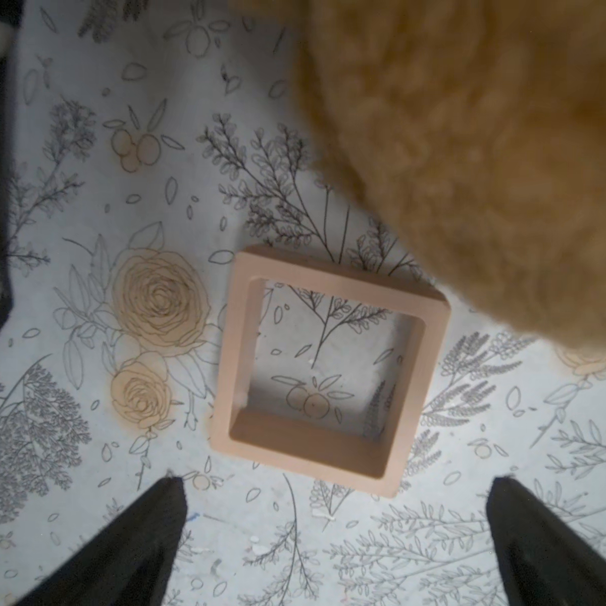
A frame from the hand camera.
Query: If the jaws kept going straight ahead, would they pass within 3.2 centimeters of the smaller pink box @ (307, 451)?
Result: Yes
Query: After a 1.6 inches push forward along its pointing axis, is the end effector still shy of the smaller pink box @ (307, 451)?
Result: No
